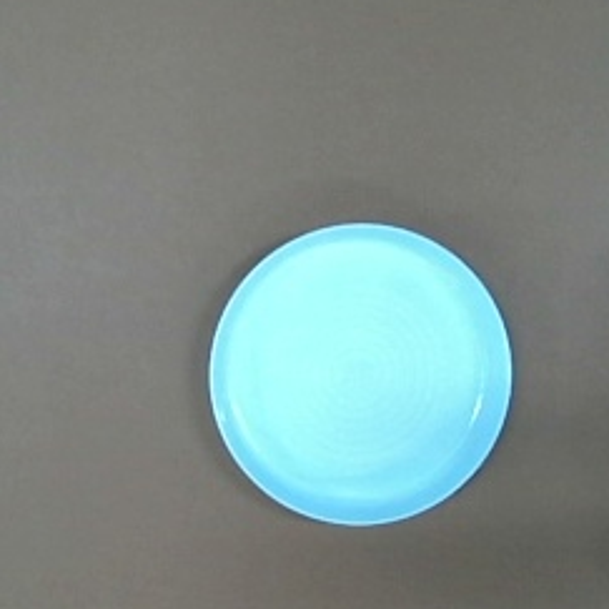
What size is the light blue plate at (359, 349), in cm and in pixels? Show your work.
Actual size ≈ 18.5 cm
Edge pixels: (255, 480), (467, 267)
Size in the image = √((467 - 255)² + (480 - 267)²) = 301 px
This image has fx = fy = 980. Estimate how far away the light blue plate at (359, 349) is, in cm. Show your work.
Distance = focal length × actual size / size in the image = 980 × 18.5 / 301 = 60.2 cm
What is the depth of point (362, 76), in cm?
60.4
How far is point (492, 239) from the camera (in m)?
0.611
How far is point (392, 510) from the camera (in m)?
0.609
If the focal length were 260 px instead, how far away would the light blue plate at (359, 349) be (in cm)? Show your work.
Distance = focal length × actual size / size in the image = 260 × 18.5 / 301 = 16.0 cm
